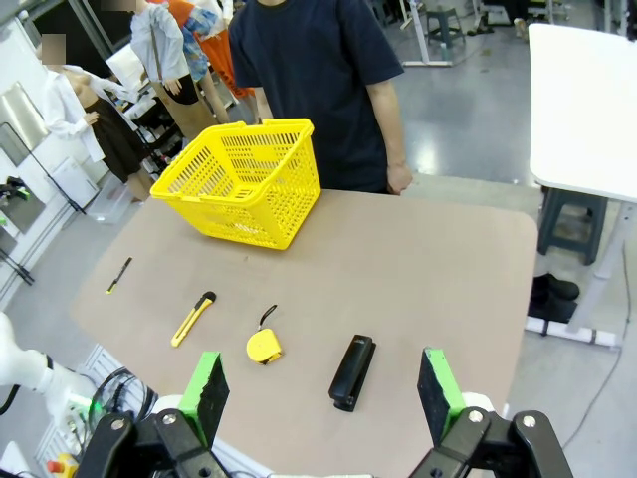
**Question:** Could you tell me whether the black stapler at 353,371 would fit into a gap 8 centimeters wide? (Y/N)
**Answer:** Y.

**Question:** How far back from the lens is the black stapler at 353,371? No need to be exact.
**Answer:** Roughly 52 centimeters.

